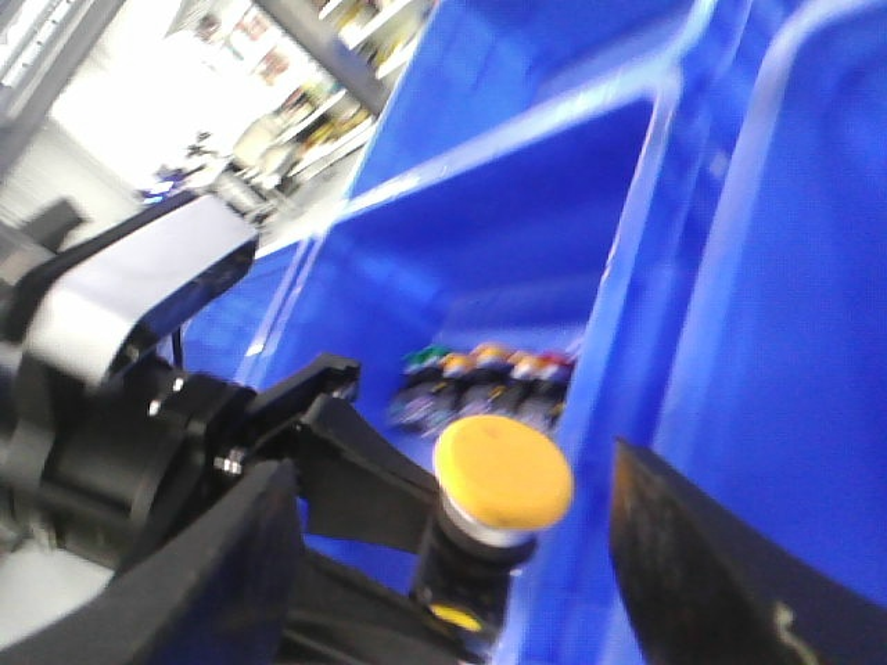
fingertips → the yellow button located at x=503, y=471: 2.0 in.
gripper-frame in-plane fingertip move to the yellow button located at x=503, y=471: Right by 0.5 in / down by 0.9 in.
